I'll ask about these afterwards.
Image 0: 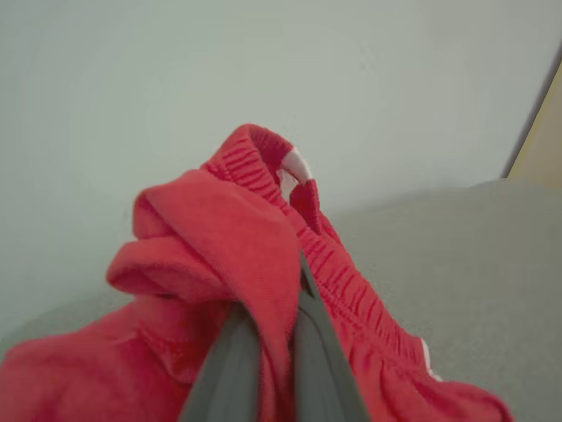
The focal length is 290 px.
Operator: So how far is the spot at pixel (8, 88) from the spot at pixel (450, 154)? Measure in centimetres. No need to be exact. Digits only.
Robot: 69
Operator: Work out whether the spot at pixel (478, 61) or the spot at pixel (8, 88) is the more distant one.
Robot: spot at pixel (478, 61)
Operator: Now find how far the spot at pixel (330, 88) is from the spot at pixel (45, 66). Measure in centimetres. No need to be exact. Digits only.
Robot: 32
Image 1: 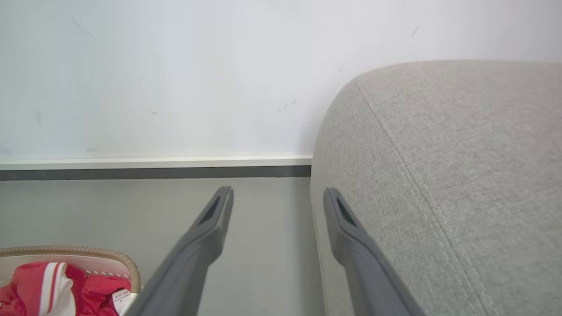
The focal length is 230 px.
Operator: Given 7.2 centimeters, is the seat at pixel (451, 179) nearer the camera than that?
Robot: No.
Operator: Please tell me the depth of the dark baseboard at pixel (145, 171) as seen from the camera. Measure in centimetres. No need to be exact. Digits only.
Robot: 60
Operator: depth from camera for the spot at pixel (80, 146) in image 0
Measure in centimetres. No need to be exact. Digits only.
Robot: 29
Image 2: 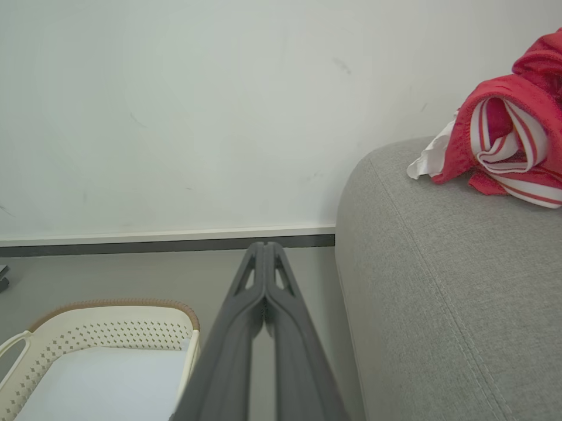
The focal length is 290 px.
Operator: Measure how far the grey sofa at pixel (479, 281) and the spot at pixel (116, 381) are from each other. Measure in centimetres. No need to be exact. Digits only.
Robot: 53
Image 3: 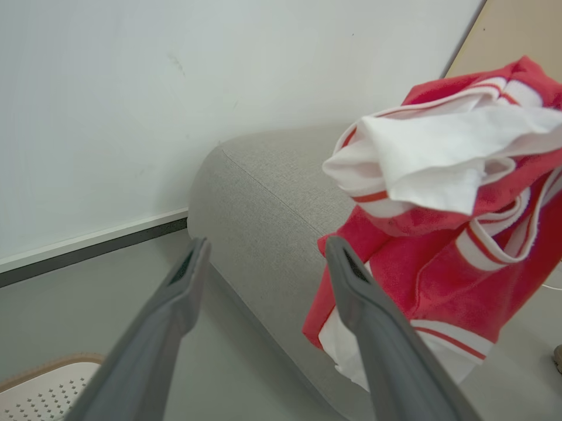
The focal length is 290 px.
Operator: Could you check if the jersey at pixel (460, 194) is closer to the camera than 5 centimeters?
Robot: No.
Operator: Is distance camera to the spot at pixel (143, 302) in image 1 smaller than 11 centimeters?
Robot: Yes.
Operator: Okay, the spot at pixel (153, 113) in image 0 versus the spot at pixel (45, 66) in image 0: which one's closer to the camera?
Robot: spot at pixel (45, 66) in image 0
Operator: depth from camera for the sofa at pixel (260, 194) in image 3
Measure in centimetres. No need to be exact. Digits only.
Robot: 48
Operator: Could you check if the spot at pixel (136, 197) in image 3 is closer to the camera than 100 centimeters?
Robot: Yes.
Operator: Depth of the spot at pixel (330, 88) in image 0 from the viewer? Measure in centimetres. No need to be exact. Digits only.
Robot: 41
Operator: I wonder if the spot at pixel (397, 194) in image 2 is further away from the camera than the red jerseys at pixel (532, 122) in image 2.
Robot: Yes.
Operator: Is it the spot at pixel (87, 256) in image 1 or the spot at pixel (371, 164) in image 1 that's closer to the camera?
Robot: spot at pixel (371, 164) in image 1
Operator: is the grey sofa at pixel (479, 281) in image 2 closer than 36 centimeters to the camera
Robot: Yes.
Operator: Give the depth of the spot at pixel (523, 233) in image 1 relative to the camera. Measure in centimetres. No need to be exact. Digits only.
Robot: 11
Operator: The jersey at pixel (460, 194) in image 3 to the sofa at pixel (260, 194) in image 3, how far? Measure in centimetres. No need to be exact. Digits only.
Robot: 38
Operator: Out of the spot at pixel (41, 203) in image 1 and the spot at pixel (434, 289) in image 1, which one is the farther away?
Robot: spot at pixel (41, 203) in image 1
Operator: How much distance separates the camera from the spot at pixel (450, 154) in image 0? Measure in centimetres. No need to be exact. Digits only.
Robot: 60
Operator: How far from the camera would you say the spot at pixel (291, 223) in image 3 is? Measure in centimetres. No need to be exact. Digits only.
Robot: 44
